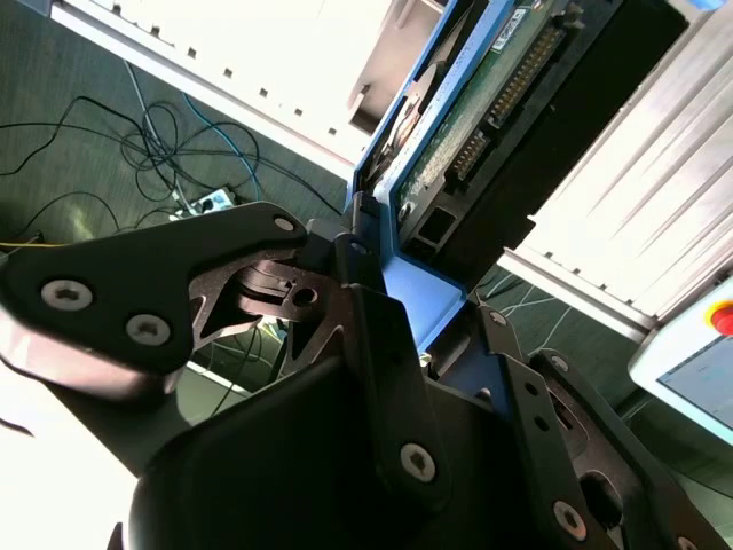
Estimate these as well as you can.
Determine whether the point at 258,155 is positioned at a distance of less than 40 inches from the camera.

Nope.

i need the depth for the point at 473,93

5.1 inches.

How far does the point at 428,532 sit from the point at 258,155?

56.3 inches.

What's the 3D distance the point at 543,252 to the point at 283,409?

19.6 inches.

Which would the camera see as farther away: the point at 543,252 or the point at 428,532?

The point at 543,252.

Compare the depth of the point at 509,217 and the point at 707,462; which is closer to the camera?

The point at 509,217.

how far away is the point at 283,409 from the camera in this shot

2.8 inches.

